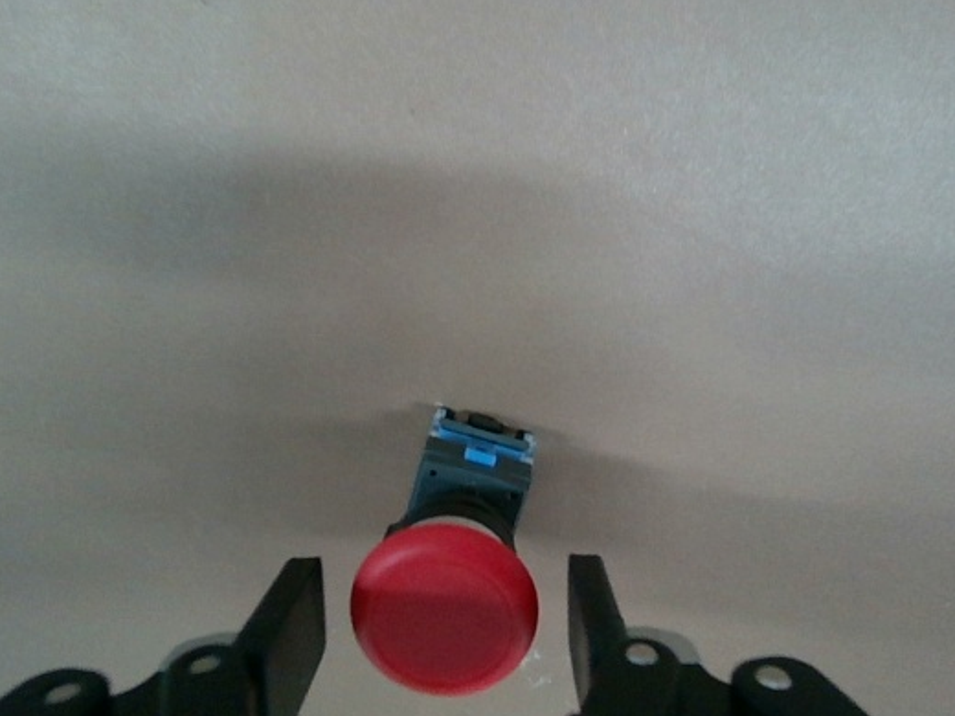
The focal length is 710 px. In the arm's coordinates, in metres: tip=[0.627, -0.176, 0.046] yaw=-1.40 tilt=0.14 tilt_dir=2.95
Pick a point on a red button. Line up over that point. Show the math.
Red button: at (445, 612)
Spot straight below the gripper: (445, 592)
Gap right in the image: about 0.003 m
Gap up in the image: about 0.009 m, after correcting for the viewing angle (in raw pixels, the point is below the landing spot)
Image right, in the arm's axes = (cos(yaw), sin(yaw)) = (cos(-1.40), sin(-1.40)) = (0.170, -0.985)
Image up, in the arm's axes = (-sin(yaw), cos(yaw)) = (0.985, 0.170)
Move = gap right * image right + gap up * image up = 0.003 * (0.170, -0.985) + 0.009 * (0.985, 0.170) = (0.009, -0.001) m
Goal = tip + move = (0.627, -0.176) + (0.009, -0.001) = (0.636, -0.177) m
Length of the move = sqrt(0.009^2 + (-0.001)^2) = 0.009 m
Lined up already (within 0.02 m)? 0.009 < 0.02, so yes
